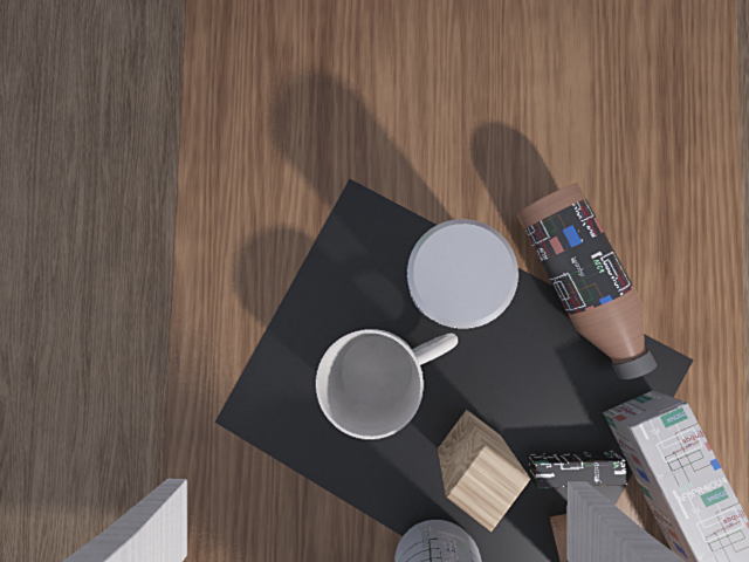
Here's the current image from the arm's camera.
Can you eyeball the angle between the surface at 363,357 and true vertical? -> Approximately 90 degrees.
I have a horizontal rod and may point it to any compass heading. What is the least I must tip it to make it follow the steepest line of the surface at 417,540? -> Approximately 90 degrees.
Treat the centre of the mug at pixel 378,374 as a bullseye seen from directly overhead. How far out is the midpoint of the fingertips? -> Approximately 24 mm.
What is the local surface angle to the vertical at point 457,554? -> Approximately 0 degrees.
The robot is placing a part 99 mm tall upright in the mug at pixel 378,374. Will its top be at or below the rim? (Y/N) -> N.
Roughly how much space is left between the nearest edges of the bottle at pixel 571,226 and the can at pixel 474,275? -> Approximately 36 mm.
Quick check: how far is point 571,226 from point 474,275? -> Approximately 108 mm.
